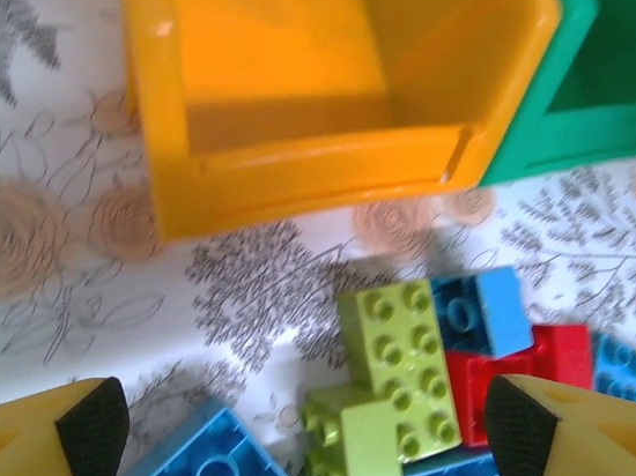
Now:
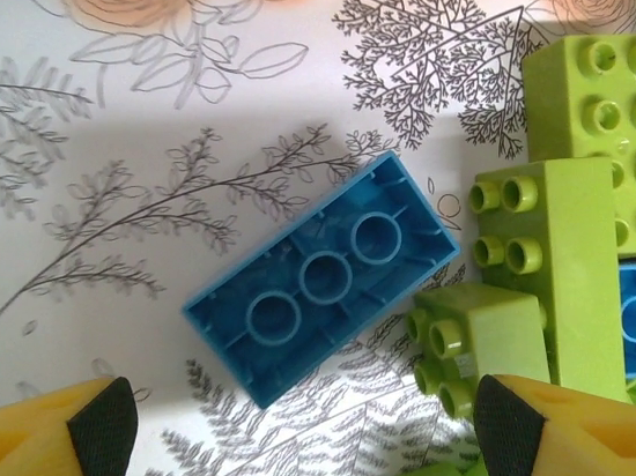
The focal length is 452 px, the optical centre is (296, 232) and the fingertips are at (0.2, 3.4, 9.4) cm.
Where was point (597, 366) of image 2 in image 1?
out of view
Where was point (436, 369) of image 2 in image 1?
out of view
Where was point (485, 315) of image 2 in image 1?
out of view
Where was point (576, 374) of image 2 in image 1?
out of view
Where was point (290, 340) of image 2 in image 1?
out of view
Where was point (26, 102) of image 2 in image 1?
out of view
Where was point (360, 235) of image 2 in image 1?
out of view
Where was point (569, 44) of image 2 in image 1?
[359, 300]
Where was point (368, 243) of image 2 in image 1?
out of view
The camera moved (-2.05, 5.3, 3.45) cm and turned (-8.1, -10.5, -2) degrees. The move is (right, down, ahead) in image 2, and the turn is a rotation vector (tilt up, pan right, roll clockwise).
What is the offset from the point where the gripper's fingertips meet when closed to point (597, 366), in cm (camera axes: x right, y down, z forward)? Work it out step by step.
In image 1: out of view, so can't triangulate
Depth ≈ 11.2 cm
Right of the camera ≈ 7.6 cm
Down from the camera ≈ 3.4 cm
From the fingertips = (right, down, depth) − fingertips = (7.6, 3.4, 11.2) − (0.2, 3.4, 9.4) = (7.4, 0.0, 1.8) cm
Between the fingers? no
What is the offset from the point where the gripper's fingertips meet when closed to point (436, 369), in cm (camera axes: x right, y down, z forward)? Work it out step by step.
In image 1: out of view, so can't triangulate
Depth ≈ 12.4 cm
Right of the camera = (x − centre x) × depth / focal length = (436 − 296) × 12.4 / 452 = 3.8 cm
Down from the camera = (y − centre y) × depth / focal length = (369 − 232) × 12.4 / 452 = 3.8 cm
From the fingertips = (right, down, depth) − fingertips = (3.8, 3.8, 12.4) − (0.2, 3.4, 9.4) = (3.6, 0.4, 3.0) cm
Between the fingers? no
